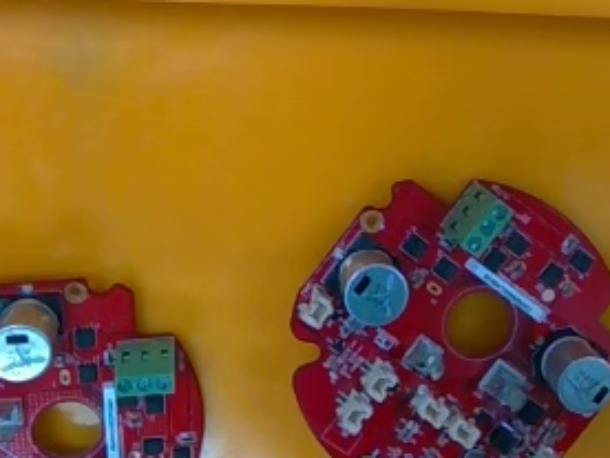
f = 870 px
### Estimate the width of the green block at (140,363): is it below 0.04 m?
Yes

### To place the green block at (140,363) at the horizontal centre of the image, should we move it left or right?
right

